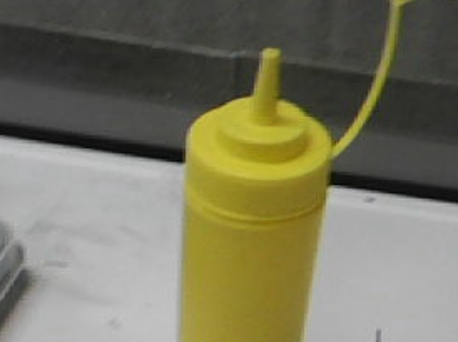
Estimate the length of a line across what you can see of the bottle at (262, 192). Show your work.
True span ≈ 6.1 cm
Edge pixels: (185, 167), (324, 212)
Apparent span = sqrt((324 - 185)^2 + (212 - 167)^2) = 146 px
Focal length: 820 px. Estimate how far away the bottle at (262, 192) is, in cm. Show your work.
Distance from the camera = focal length * true span / apparent span = 820 * 6.1 / 146 = 34.3 cm
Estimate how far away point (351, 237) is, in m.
0.570
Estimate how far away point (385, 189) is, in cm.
62.5
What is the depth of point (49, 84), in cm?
60.7
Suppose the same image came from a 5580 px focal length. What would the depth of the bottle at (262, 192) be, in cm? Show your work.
Distance from the camera = focal length * true span / apparent span = 5580 * 6.1 / 146 = 233.1 cm
